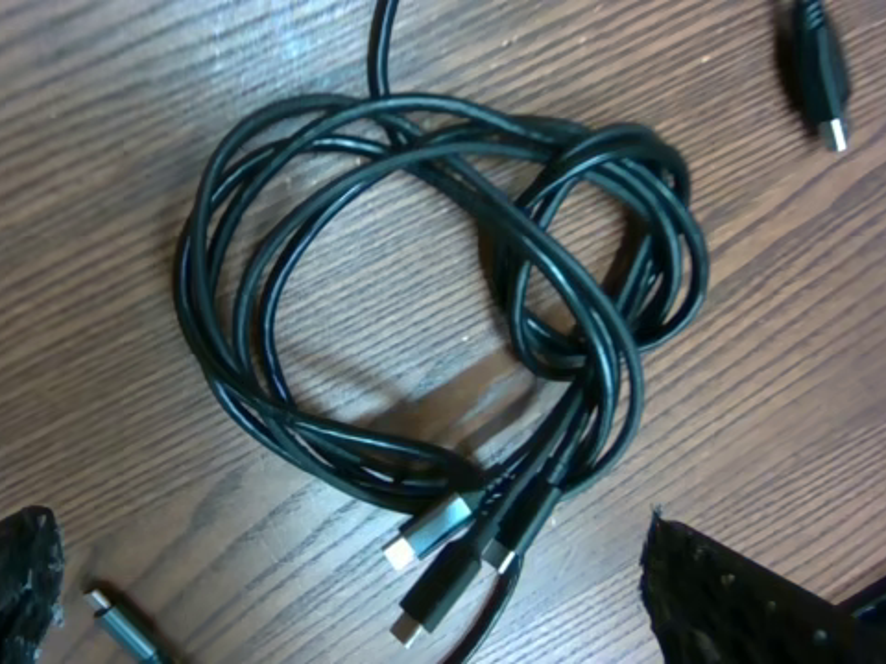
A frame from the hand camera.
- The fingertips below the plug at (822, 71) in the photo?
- Yes.
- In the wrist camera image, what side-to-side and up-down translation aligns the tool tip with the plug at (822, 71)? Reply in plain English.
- Pointing the fingers straight at the plug at (822, 71) calls for a shift of 14.0 cm to the right and 6.4 cm up.
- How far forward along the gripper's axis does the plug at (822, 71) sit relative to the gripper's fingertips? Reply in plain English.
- Measured along the approach axis, the fingertips are short of the plug at (822, 71) by 12.5 cm.
